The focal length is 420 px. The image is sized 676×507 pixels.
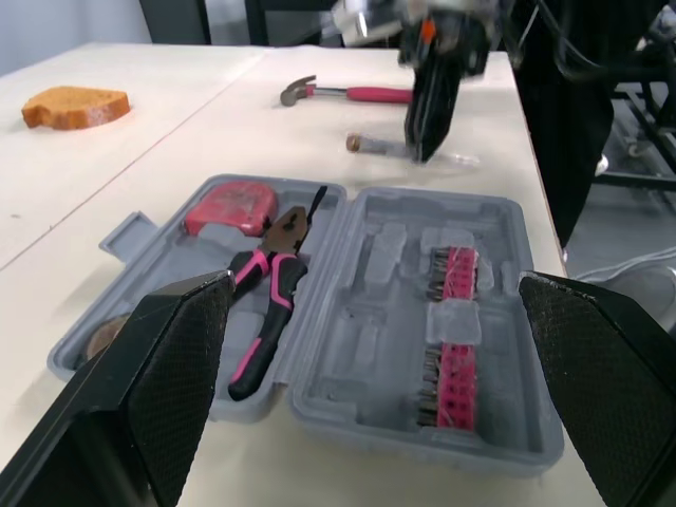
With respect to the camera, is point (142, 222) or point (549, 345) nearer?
point (549, 345)

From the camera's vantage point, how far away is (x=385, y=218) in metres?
0.311

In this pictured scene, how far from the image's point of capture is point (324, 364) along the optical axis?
0.213m

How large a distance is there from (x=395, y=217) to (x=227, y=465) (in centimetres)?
19.7

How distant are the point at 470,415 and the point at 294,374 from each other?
83 millimetres

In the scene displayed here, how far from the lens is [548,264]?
0.911 ft

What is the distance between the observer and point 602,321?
74mm

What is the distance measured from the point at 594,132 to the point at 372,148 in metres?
0.659

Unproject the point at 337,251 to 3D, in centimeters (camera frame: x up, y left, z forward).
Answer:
(0.0, 0.2, 27.3)

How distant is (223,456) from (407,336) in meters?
0.108

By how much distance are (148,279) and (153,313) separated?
216mm

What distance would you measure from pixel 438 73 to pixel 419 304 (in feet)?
0.577

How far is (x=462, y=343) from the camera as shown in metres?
0.214

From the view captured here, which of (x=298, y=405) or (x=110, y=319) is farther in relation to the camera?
(x=110, y=319)

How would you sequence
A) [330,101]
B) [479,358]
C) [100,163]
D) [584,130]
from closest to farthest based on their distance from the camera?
[479,358] < [100,163] < [330,101] < [584,130]

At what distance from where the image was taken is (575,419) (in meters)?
0.079

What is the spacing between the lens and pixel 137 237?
28.0 centimetres

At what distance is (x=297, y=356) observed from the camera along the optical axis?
0.696 feet

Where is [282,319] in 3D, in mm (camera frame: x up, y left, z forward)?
(-38, 32, 234)

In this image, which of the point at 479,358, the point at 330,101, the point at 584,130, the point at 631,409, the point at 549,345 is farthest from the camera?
the point at 584,130

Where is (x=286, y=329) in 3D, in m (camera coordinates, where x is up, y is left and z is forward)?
(-0.042, 0.029, 0.230)

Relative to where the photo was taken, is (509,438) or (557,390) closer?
(557,390)

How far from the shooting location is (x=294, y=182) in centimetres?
33.7
